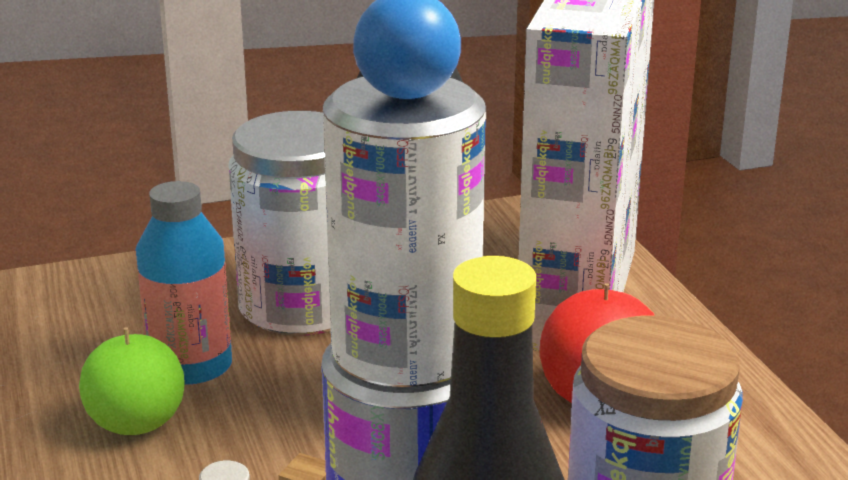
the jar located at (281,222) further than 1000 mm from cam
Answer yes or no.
No.
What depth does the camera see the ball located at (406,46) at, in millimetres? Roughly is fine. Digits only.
529
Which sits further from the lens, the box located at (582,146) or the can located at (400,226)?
box
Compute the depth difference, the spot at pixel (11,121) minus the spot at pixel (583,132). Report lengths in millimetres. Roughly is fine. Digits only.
2822
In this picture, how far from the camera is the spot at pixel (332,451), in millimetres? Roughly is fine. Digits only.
618
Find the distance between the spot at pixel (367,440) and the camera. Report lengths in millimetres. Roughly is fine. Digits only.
596
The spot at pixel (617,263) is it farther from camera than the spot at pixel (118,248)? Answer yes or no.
No.
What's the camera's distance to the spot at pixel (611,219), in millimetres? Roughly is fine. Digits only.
837
